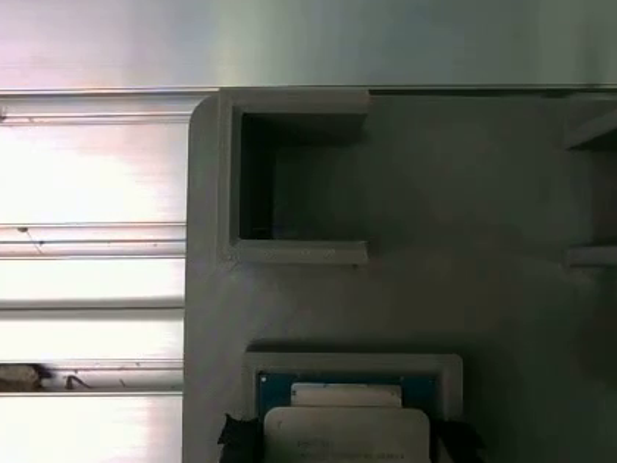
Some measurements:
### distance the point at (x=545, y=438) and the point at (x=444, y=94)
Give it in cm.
10.3 cm.

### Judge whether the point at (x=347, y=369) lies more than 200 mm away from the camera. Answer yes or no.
No.

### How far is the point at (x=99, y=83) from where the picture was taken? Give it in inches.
6.8 in.

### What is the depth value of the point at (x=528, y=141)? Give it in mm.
166 mm.

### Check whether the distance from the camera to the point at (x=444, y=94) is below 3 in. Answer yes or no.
No.

